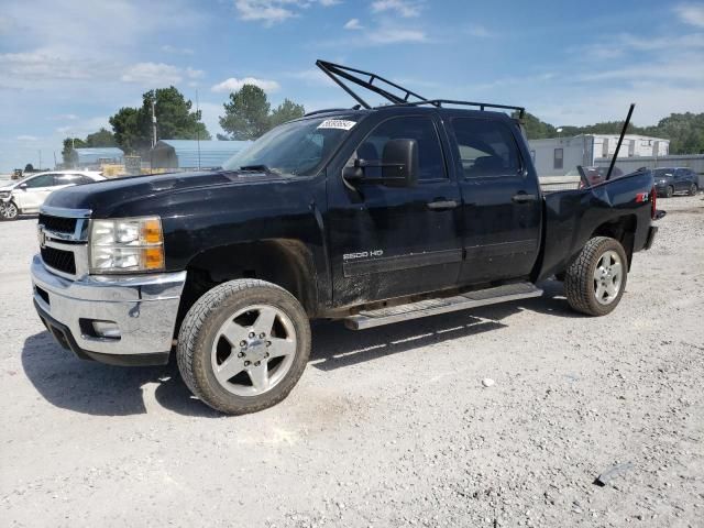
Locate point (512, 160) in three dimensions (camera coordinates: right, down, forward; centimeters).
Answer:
(142, -92, 508)

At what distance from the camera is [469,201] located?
457 centimetres

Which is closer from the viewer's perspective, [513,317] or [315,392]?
[315,392]

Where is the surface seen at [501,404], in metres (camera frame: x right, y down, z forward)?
(0.96, 0.90, 3.69)

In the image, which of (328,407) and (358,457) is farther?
(328,407)

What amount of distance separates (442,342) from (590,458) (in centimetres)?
203

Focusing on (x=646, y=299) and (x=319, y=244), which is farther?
(x=646, y=299)

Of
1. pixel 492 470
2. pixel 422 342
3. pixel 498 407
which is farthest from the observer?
pixel 422 342

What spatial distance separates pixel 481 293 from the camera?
4867 millimetres

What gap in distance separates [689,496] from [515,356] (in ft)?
6.46

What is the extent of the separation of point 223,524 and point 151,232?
1.62 metres

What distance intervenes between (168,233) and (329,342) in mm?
2129

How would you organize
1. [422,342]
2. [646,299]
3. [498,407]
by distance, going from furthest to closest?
[646,299]
[422,342]
[498,407]

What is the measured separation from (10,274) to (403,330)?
6346 millimetres

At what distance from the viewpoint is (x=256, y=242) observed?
3682mm

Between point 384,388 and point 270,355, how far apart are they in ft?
2.81

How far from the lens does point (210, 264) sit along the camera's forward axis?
377 centimetres

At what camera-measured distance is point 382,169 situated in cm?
395

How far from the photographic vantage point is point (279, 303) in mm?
3629

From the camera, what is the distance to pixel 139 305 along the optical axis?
3248mm

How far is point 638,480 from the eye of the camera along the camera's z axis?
9.16 feet

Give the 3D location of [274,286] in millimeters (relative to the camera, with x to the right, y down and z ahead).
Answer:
(-494, 144, 3654)

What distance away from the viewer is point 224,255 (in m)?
3.78
